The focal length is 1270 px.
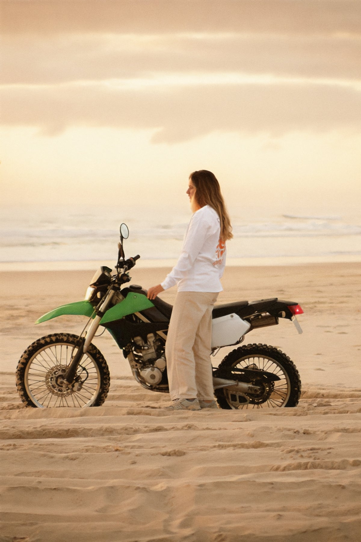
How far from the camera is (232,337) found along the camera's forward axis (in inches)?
384

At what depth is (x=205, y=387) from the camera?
964 centimetres

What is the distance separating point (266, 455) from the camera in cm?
695

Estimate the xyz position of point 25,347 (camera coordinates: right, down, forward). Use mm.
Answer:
(-1933, 952, 15828)

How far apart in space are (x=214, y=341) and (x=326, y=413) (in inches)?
44.1

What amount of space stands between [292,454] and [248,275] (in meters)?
23.2

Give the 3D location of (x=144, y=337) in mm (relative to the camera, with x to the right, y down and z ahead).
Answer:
(-274, 510, 9789)

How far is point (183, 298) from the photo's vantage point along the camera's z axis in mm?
9359

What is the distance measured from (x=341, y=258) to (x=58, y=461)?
33076mm

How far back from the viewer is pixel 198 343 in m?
9.59

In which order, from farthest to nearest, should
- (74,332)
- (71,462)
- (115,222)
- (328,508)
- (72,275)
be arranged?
(115,222)
(72,275)
(74,332)
(71,462)
(328,508)

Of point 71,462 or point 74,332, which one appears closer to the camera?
point 71,462

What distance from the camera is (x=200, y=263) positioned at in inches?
370

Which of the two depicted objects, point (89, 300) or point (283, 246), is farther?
point (283, 246)

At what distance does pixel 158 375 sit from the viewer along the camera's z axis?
9.59 m

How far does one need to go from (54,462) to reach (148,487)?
878 mm

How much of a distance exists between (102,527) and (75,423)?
125 inches

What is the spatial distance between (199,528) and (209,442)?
2.27 meters

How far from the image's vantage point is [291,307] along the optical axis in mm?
9742

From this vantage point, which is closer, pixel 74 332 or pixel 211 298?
pixel 211 298

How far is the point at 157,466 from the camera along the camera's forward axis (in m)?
6.57

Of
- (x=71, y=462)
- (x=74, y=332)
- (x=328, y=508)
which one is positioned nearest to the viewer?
(x=328, y=508)

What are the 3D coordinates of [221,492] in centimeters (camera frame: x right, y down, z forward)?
(19, 103, 591)
